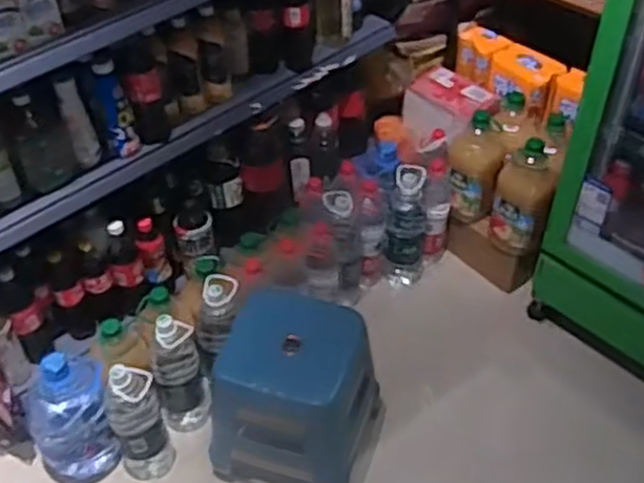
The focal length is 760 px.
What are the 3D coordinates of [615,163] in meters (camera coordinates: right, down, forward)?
(0.608, -0.163, 1.600)

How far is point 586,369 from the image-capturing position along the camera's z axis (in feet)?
5.642

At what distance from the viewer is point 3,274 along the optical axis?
4.766ft

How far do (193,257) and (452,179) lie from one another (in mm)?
647

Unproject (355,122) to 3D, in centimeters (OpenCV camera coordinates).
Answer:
(8.8, -31.5, 200.7)

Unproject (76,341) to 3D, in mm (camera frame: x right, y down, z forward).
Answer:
(-542, 221, 1650)

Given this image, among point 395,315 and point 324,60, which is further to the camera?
point 395,315

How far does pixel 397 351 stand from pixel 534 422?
1.223 ft

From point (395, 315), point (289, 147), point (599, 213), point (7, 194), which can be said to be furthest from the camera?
point (395, 315)

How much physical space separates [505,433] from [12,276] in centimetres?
110.4

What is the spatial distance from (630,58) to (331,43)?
0.639 m

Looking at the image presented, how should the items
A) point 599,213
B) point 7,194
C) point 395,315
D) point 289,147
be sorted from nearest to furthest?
1. point 7,194
2. point 599,213
3. point 289,147
4. point 395,315

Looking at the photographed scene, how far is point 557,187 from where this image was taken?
1642 millimetres

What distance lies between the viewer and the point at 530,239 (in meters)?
1.744

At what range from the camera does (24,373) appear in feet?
5.028

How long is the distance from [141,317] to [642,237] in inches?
41.70

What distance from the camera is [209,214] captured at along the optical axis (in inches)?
66.53

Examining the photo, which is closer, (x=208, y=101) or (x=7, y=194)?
(x=7, y=194)

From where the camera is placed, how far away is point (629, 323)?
65.65 inches

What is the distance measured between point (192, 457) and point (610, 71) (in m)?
1.119

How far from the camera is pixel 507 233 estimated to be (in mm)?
1765

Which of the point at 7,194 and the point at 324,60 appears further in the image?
the point at 324,60

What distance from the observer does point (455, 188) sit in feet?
6.098
